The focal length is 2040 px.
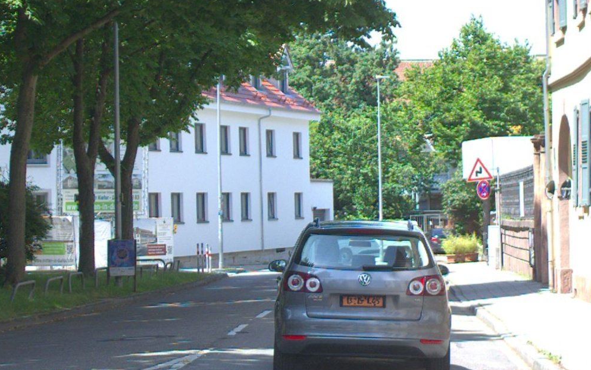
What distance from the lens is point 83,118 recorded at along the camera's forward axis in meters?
53.5

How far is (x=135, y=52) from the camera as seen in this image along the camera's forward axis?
4909 centimetres

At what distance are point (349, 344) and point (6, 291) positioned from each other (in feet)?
78.0

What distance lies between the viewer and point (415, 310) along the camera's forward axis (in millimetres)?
19103

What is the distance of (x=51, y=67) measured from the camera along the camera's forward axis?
44.9 m

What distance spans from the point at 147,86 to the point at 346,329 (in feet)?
125

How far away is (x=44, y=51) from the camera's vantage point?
44.9 metres

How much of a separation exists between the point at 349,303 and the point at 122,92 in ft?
117

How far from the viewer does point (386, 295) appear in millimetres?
19105

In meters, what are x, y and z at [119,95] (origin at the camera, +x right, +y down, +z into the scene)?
(-4.66, -2.37, 54.20)

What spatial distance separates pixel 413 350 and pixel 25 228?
27.7 meters

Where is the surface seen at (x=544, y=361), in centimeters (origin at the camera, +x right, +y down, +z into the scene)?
(290, 204, 2386)

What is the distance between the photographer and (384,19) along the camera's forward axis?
4393 centimetres

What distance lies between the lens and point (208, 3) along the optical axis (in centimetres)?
4453

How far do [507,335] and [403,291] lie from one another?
11516mm

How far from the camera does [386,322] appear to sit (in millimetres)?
19105

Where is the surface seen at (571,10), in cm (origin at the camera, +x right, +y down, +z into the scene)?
(571, -360, 4267)
